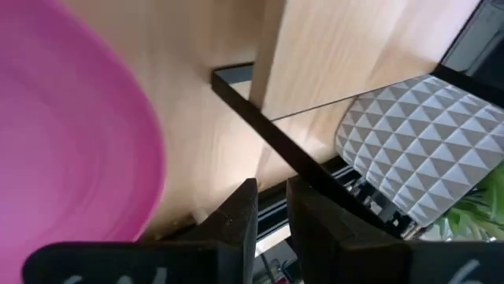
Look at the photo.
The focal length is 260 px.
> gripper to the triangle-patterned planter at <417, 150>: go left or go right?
right
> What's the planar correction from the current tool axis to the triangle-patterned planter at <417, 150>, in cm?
right by 14.4 cm; down by 3.3 cm
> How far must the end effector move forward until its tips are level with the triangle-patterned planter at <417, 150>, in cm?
12.2 cm
